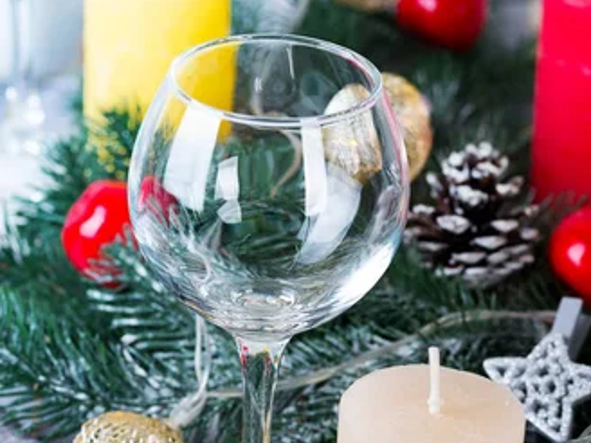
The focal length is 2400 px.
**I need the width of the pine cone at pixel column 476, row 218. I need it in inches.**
1.9

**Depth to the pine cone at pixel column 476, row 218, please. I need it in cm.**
91.3

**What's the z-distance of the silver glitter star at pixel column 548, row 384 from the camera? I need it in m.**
0.798

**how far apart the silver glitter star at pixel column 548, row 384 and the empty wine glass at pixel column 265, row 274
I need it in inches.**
4.8

